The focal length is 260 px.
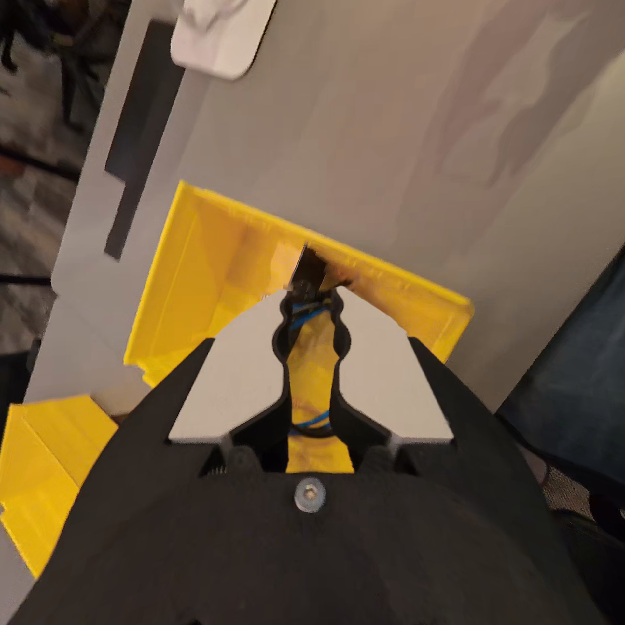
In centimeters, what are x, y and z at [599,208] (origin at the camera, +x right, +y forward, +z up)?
(24.0, 22.0, 8.7)

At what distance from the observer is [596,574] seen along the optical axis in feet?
0.540

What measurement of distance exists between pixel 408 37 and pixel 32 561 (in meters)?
0.885

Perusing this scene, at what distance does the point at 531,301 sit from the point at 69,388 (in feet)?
2.521

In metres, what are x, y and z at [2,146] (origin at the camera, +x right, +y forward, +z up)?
(-1.518, 1.284, 0.814)

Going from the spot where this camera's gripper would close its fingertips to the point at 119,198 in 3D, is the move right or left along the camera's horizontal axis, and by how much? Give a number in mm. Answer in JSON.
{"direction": "left", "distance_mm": 337}

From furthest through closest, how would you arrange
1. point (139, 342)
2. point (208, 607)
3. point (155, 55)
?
point (155, 55)
point (139, 342)
point (208, 607)

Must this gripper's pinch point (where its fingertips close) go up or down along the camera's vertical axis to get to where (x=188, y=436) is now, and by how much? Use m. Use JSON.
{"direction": "down", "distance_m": 0.040}

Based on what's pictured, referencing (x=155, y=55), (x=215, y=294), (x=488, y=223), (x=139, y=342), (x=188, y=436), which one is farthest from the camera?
(x=155, y=55)

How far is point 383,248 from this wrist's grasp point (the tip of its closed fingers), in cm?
17.5

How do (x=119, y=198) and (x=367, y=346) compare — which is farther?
(x=119, y=198)

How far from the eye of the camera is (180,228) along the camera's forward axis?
10.89 inches

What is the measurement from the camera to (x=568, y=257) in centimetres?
22.7

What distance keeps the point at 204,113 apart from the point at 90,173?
279mm

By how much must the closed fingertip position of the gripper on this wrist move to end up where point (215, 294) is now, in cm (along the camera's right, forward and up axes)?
(-13.2, 21.3, 1.4)

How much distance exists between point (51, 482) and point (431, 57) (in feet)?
2.964

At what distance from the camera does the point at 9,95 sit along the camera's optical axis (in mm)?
1941

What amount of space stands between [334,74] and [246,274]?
0.848ft

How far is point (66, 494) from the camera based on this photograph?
50.5 centimetres

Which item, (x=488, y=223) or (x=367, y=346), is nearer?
(x=367, y=346)

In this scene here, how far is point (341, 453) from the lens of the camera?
292 mm

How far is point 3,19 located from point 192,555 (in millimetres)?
1865

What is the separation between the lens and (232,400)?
0.071 meters

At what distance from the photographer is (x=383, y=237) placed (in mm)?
287

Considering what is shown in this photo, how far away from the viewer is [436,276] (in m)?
0.268

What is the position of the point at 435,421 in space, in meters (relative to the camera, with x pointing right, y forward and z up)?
(0.031, 0.066, -0.027)
